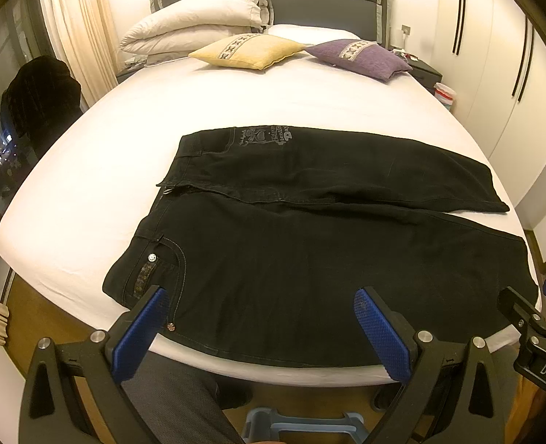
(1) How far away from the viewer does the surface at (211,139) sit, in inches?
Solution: Maybe 17.1 in.
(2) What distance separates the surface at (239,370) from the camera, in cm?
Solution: About 25.4 cm from the camera.
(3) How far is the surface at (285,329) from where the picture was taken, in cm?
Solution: It's about 23.8 cm away.
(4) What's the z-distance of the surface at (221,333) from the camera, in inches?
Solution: Maybe 9.4 in.
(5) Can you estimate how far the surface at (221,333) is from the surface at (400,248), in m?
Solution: Looks like 0.283 m.
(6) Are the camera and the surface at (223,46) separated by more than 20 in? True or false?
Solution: True
